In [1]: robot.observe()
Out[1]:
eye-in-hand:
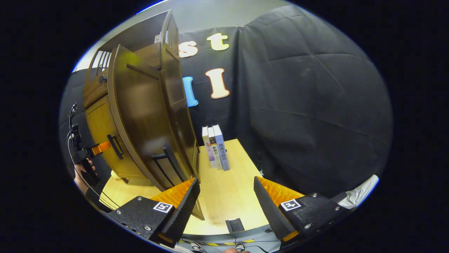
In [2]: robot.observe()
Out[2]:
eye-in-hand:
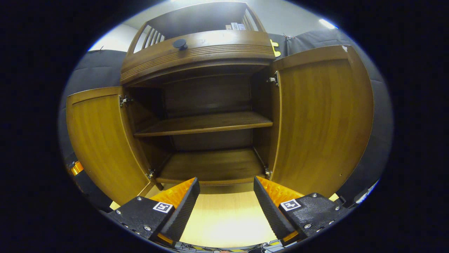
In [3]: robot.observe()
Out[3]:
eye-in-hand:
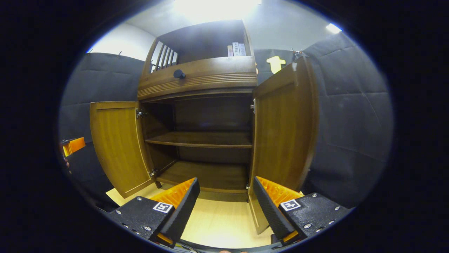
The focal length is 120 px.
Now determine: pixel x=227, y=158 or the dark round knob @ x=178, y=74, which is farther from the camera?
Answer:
pixel x=227, y=158
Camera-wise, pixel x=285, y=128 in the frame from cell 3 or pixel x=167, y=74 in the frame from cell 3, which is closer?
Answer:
pixel x=285, y=128 in the frame from cell 3
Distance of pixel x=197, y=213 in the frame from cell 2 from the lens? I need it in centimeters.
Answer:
34.5
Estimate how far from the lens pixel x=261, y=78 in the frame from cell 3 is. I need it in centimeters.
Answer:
98.4
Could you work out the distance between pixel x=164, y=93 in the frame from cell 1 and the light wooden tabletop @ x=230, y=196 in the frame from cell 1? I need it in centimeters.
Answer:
53.4
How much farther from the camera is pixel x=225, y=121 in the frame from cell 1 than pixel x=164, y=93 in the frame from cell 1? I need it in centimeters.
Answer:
71.6
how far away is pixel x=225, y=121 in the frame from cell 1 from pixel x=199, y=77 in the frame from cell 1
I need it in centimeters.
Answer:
52.6
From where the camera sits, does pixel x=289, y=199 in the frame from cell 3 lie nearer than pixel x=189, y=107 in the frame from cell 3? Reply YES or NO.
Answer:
YES
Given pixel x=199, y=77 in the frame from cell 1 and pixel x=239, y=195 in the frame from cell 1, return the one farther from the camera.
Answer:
pixel x=199, y=77 in the frame from cell 1
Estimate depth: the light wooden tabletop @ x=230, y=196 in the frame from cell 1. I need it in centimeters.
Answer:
41.4
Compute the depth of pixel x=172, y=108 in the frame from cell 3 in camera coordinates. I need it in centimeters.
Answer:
71.1
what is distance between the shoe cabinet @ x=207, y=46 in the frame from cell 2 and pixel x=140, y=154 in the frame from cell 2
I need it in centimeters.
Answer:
50.9
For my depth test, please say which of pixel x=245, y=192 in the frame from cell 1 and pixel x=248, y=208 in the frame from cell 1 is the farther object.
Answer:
pixel x=245, y=192 in the frame from cell 1
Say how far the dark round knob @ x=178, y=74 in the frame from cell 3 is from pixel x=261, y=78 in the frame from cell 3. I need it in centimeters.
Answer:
90.5
